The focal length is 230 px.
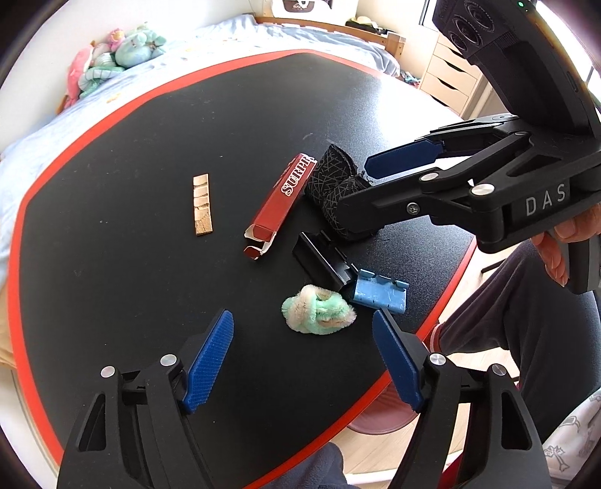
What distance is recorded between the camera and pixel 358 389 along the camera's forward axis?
0.112 m

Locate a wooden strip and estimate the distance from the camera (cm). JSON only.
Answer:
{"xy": [202, 205], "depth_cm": 15.6}

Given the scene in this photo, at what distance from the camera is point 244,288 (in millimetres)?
135

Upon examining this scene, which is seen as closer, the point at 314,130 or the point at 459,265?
the point at 459,265

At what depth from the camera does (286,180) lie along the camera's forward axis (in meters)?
0.157

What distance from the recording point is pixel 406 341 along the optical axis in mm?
86

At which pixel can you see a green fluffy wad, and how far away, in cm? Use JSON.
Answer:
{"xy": [319, 314], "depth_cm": 11.5}

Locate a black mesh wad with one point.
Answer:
(334,188)

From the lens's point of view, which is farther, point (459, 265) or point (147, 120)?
point (147, 120)

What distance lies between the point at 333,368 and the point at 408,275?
0.259 feet

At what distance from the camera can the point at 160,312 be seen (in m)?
0.122

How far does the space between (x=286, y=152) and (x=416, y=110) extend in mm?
238

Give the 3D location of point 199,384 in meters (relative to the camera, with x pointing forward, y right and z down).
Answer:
(0.070, -0.039, 0.048)

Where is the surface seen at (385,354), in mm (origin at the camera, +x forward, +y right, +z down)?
(97, 39, 47)

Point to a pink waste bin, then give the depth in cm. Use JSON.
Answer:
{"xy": [379, 418], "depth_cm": 36.7}

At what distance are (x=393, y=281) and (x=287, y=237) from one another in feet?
0.241

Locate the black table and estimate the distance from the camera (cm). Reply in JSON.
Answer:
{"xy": [113, 226], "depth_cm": 14.6}

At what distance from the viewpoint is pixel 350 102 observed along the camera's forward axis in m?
0.253

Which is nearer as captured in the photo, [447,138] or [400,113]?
[447,138]

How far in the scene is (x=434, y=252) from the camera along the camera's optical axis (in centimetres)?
15.7

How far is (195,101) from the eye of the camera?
0.239 meters

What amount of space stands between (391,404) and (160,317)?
0.491 meters
